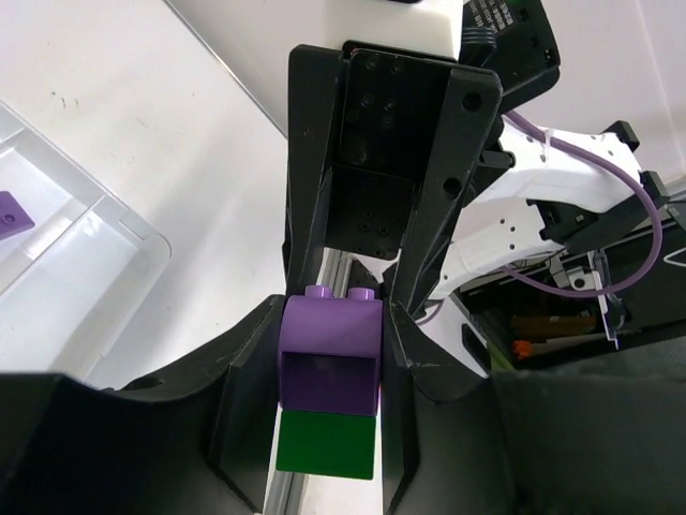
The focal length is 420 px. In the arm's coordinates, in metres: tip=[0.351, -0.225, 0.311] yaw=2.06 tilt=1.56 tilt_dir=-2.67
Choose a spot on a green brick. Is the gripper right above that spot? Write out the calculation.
Green brick: at (327, 444)
Going straight down, the gripper lands at: (325, 308)
Offset right in the picture ~ 0.014 m
Offset up in the picture ~ -0.042 m
Picture right, in the arm's axes = (cos(yaw), sin(yaw)) = (cos(2.06), sin(2.06)) = (-0.470, 0.883)
Picture up, in the arm's axes = (-sin(yaw), cos(yaw)) = (-0.883, -0.470)
Move = offset right * picture right + offset up * picture up = 0.014 * (-0.470, 0.883) + (-0.042) * (-0.883, -0.470) = (0.031, 0.032) m
New position = tip + move = (0.351, -0.225) + (0.031, 0.032) = (0.382, -0.193) m
Distance to move = sqrt(0.031**2 + 0.032**2) = 0.045 m
Lined up (within 0.02 m)? 0.045 >= 0.02, so no
